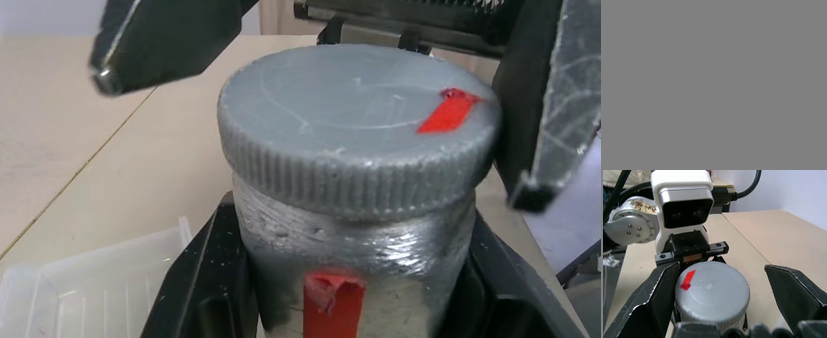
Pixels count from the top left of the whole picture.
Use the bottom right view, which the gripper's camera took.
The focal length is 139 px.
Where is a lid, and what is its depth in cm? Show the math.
Pixel: (712, 290)
Edge pixels: (675, 285), (748, 304)
Size in the image = √((748 − 675)² + (304 − 285)²) = 75 px
Actual size ≈ 4.5 cm
Depth = focal length × actual size / size in the image = 139 × 4.5 / 75 = 8.3 cm
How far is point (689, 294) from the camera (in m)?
0.08
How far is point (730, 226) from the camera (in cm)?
57.1
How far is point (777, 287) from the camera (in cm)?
8.5
